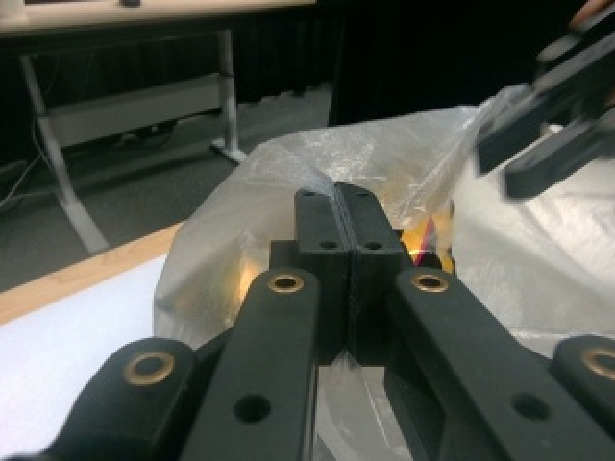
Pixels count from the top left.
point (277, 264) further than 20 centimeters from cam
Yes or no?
no
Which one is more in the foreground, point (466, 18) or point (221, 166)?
point (466, 18)
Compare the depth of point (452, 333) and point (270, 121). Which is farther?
point (270, 121)
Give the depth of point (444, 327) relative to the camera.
roughly 6.6 centimeters
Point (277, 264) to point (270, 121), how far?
roughly 242.7 centimeters
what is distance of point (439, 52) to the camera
roughly 129.9 centimeters
